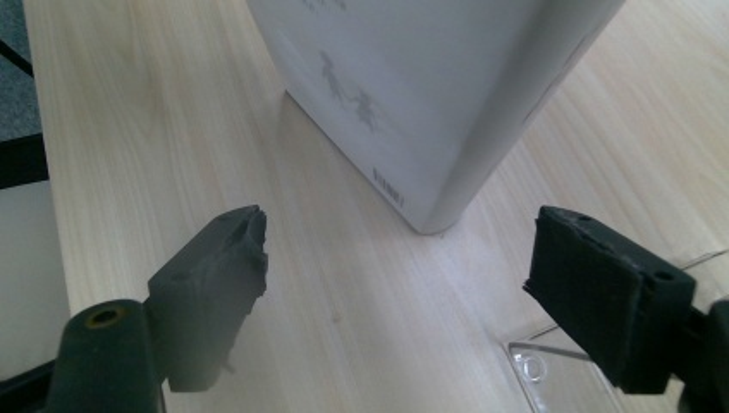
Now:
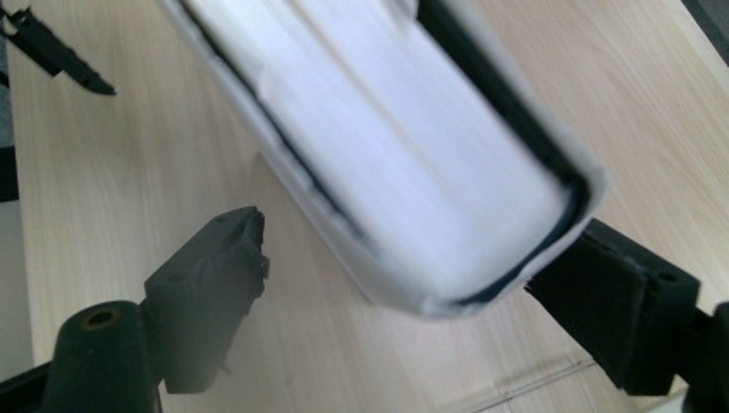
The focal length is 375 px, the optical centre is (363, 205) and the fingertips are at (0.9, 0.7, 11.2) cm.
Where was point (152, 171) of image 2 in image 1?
[177, 122]
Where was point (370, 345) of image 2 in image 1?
[420, 276]
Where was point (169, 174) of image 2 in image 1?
[195, 122]
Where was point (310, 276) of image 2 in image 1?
[349, 211]
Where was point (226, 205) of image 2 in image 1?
[255, 148]
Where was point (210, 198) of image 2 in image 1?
[239, 141]
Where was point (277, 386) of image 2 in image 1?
[324, 325]
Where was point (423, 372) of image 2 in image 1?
[479, 300]
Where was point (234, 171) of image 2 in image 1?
[261, 114]
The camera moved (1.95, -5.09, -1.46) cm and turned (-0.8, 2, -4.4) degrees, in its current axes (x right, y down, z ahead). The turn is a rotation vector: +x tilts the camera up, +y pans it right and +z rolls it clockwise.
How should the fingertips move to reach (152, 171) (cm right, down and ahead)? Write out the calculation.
Same point in image 1: (177, 122)
Lens distortion: small
Without the rotation = (177, 122) rotated by (0.8, -2, 4.4) degrees = (167, 100)
Disparity in y = 100 − 171 = -71 px
Pixels from centre = 100 − 205 = -105 px
Depth = (focal length × move down − pixels from centre × move ahead) ÷ disparity = (375 × (-5.09) − (-105) × (-1.46)) ÷ (-71) = (-1908.75 − 153.3) ÷ (-71) = -2062.05 ÷ (-71) = 29.0 cm
Right of the camera ≈ -16.5 cm
Down from the camera ≈ -2.7 cm
Offset = (right, down, depth) − fingertips = (-16.5, -2.7, 29.0) − (0.9, 0.7, 11.2) = (-17.4, -3.4, 17.8) cm
Between the fingers? no
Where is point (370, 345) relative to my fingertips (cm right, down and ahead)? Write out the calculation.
Same point in image 1: (420, 276)
Lens distortion: small
Without the rotation = (420, 276) rotated by (0.8, -2, 4.4) degrees = (401, 274)
Disparity in y = 274 − 345 = -71 px
Pixels from centre = 274 − 205 = 69 px
Depth = (focal length × move down − pixels from centre × move ahead) ÷ disparity = (375 × (-5.09) − 69 × (-1.46)) ÷ (-71) = (-1908.75 − (-100.74)) ÷ (-71) = -1808.01 ÷ (-71) = 25.5 cm
Right of the camera = (x − centre x) × depth ÷ focal length = (370 − 363) × 25.5 ÷ 375 = 0.5 cm
Down from the camera = (y − centre y) × depth ÷ focal length = (345 − 205) × 25.5 ÷ 375 = 9.5 cm
Offset = (right, down, depth) − fingertips = (0.5, 9.5, 25.5) − (0.9, 0.7, 11.2) = (-0.4, 8.8, 14.3) cm
Between the fingers? no
